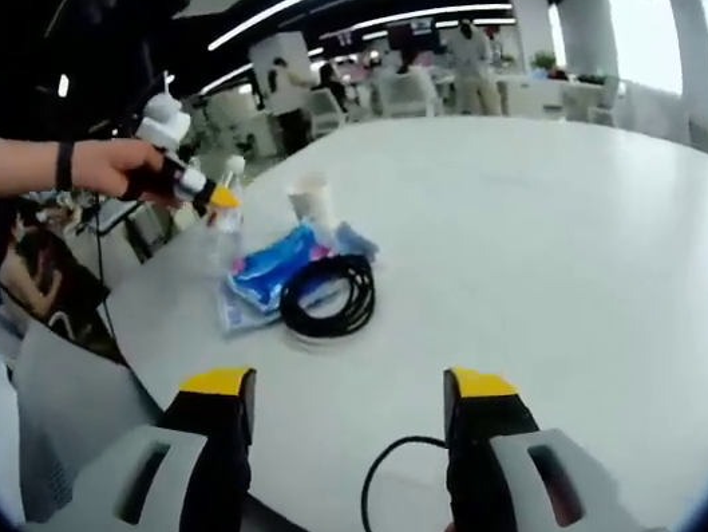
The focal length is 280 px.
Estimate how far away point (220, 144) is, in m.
4.804
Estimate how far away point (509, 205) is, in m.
0.397
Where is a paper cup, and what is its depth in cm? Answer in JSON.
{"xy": [309, 196], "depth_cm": 40.1}
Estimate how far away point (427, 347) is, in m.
0.240
